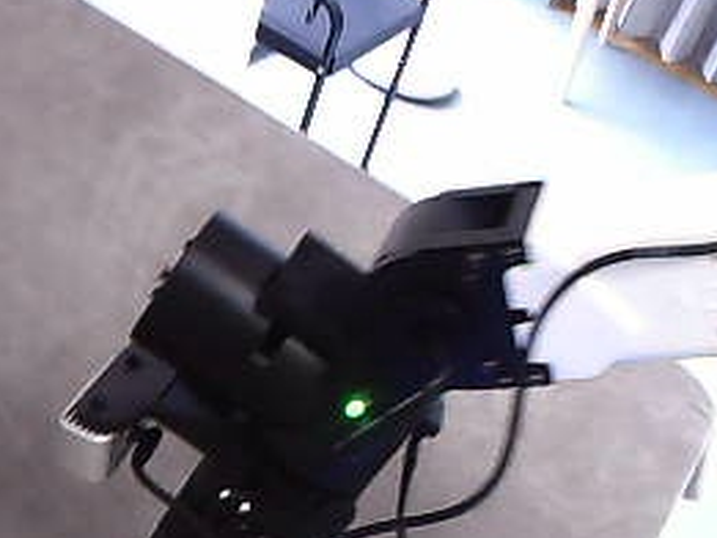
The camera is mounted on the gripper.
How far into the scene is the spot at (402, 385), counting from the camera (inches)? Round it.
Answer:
The camera sees the spot at (402, 385) at a depth of 17in.
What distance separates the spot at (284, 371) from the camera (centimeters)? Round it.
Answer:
In camera coordinates, the spot at (284, 371) has a depth of 44cm.
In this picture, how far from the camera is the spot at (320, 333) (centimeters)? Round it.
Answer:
From the lens, the spot at (320, 333) is about 44cm away.
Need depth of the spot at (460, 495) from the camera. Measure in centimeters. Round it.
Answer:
The spot at (460, 495) has a depth from the camera of 79cm.
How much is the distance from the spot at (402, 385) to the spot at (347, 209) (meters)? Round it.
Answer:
The distance from the spot at (402, 385) to the spot at (347, 209) is 0.58m.
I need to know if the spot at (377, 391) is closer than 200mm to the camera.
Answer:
Nope.
